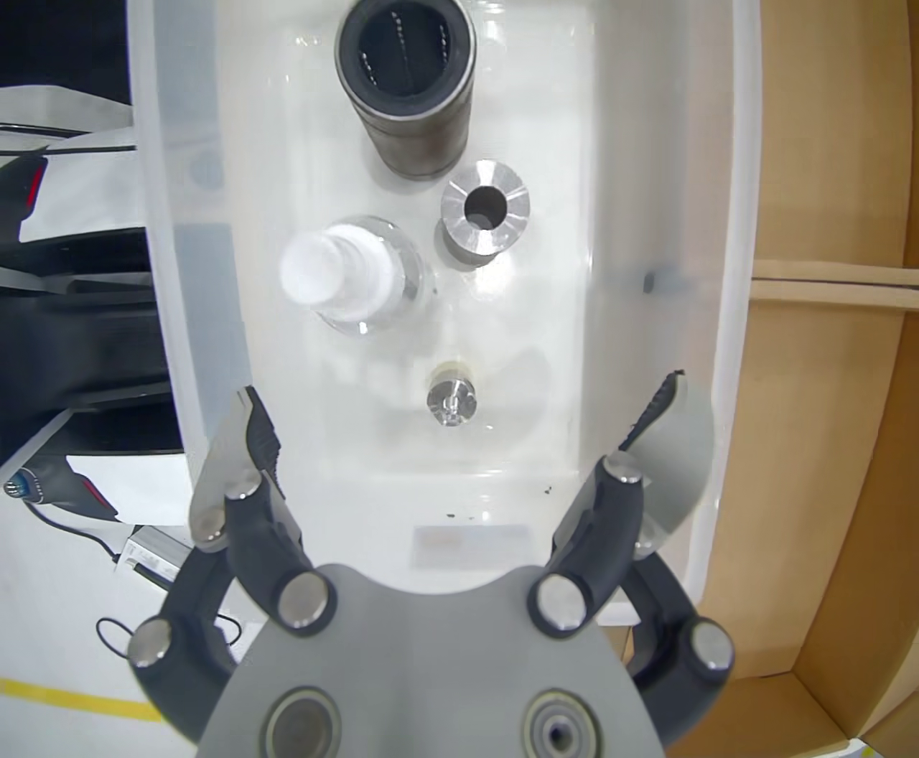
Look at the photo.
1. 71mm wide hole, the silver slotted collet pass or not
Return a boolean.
True
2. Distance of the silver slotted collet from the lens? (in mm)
158
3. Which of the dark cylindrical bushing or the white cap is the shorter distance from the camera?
white cap
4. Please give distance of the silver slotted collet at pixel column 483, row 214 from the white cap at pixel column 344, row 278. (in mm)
107
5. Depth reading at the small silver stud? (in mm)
176
